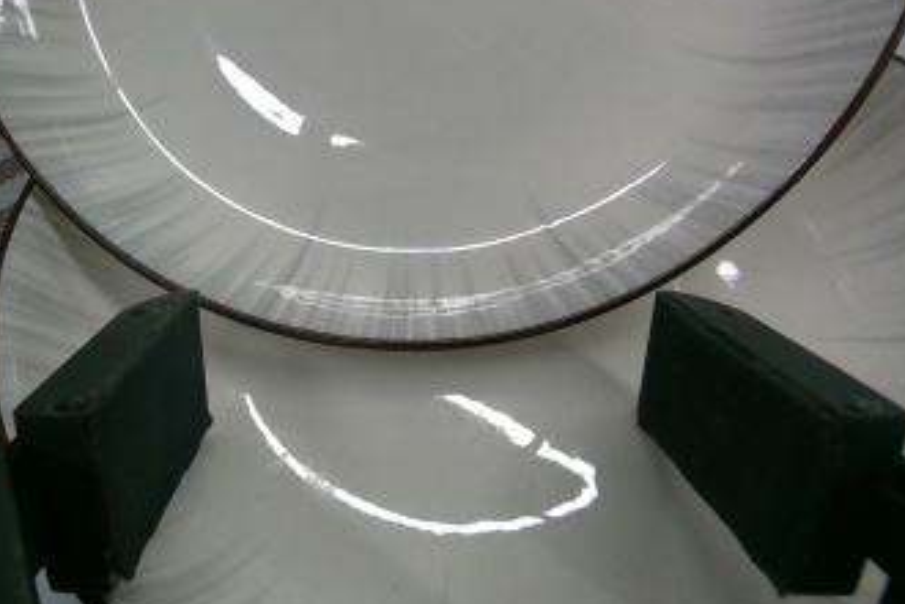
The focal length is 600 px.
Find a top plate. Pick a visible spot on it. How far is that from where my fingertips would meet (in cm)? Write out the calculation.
Where the fingertips would meet: pixel (421, 325), depth ≈ 11.2 cm
Top plate: pixel (412, 152), depth ≈ 13.7 cm
Ahead = object depth - fingertip depth = 13.7 - 11.2 = 2.5 cm
Right of the fingertips ≈ 0.0 cm
Down from the fingertips ≈ -3.8 cm
Straight-line distance = sqrt(ahead^2 + right^2 + down^2) = sqrt(2.5^2 + 0.0^2 + (-3.8)^2) = 4.5 cm
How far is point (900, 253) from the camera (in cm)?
11.1
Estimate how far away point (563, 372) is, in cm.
11.4
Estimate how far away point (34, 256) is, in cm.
10.8
